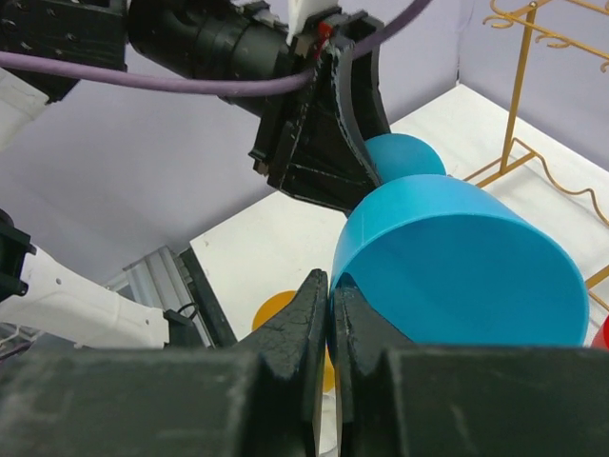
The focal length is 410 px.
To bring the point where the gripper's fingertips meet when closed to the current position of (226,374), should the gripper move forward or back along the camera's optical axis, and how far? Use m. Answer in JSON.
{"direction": "back", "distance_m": 0.116}

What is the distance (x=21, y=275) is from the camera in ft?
1.291

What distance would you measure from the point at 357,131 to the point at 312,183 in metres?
0.047

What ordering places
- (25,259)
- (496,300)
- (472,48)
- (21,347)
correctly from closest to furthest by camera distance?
1. (496,300)
2. (25,259)
3. (21,347)
4. (472,48)

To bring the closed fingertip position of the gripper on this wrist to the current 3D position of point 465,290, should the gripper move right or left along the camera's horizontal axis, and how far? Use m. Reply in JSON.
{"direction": "right", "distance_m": 0.051}

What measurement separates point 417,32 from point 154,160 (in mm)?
558

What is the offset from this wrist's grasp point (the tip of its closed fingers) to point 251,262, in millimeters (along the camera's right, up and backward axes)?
(-105, -44, -622)

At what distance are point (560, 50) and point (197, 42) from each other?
68.0 cm

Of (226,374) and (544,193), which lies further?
(544,193)

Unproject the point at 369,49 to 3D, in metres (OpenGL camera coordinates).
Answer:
(0.040, 0.110, -0.249)

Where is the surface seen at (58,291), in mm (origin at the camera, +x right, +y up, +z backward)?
(-240, -62, -422)

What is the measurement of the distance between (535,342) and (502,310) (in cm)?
1.5

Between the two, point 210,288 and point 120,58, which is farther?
point 210,288

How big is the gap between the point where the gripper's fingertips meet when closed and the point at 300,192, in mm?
127

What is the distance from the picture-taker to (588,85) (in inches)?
25.70

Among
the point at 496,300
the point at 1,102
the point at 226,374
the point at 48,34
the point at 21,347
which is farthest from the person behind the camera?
the point at 21,347

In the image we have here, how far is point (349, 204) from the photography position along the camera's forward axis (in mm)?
270

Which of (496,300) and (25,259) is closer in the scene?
(496,300)

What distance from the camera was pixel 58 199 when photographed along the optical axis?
681mm

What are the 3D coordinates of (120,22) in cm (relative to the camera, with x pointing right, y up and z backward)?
(-10.0, 11.2, -23.1)

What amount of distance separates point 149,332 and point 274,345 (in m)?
0.480

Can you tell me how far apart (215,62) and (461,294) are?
0.193m

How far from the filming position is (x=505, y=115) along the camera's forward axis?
2.747ft

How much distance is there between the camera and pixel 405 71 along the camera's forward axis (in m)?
0.856

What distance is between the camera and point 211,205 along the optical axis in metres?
0.836

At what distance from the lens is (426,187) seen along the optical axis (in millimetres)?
143

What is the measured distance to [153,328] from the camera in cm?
52.4
